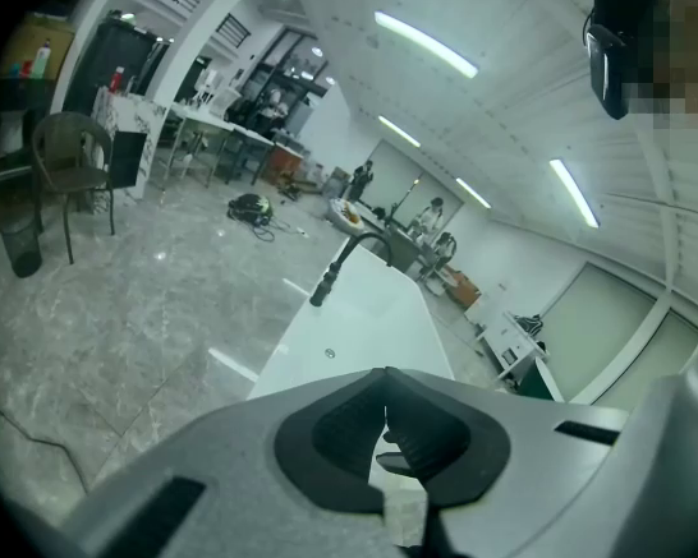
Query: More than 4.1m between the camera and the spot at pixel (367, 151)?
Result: Yes.
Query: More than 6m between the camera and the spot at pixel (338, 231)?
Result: No.
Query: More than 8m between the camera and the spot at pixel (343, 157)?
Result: No.
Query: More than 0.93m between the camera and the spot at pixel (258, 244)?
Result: Yes.
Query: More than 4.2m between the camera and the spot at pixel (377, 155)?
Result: Yes.
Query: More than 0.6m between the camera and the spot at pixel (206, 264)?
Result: Yes.
